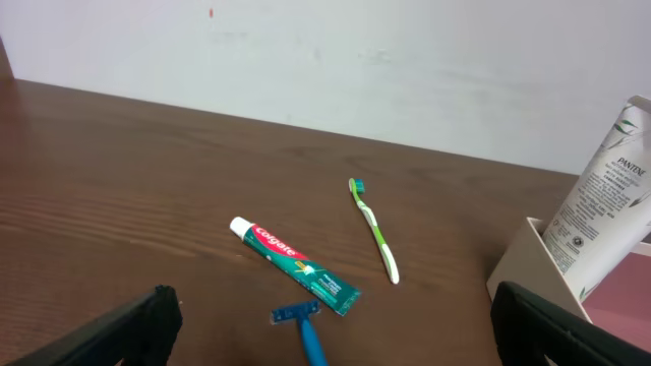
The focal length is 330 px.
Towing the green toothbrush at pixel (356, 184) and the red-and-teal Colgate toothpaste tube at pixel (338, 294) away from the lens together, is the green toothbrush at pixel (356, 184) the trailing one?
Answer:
No
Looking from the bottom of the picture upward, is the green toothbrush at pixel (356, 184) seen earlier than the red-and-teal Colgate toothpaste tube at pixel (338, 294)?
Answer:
No
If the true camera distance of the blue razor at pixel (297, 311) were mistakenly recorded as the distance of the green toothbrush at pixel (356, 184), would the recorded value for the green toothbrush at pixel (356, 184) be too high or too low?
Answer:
Too low
